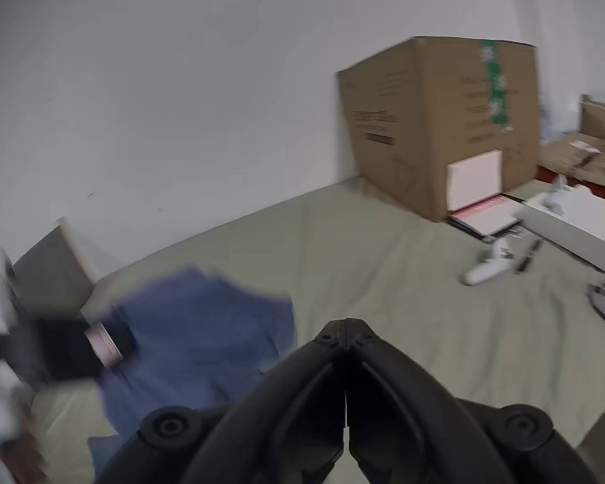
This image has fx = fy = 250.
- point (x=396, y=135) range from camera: 66.9 cm
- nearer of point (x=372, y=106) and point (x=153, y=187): point (x=372, y=106)
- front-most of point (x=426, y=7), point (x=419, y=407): point (x=419, y=407)
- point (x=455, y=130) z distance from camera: 51.1 cm
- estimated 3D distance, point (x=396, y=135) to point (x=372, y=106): 16.7 cm
